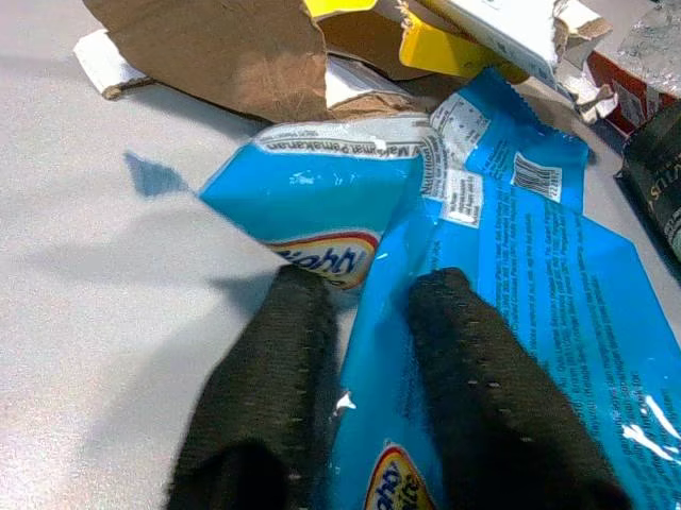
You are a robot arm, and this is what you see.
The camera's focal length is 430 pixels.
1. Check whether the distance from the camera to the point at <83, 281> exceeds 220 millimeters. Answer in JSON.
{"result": false}
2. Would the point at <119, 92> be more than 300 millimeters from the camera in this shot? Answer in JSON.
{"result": false}
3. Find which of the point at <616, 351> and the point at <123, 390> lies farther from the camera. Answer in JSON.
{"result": "point at <616, 351>"}
